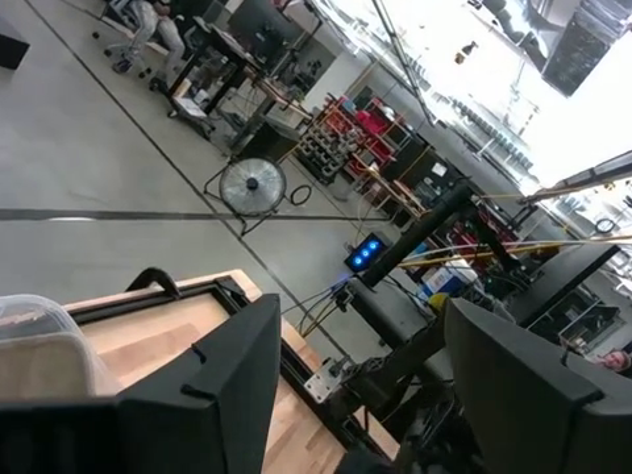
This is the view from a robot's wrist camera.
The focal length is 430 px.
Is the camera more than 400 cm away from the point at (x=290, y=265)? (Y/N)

N

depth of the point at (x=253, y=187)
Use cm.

278 cm

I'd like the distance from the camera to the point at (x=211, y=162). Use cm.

333 cm

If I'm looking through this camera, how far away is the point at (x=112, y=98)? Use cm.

303 cm

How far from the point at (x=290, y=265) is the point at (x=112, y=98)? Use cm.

172 cm

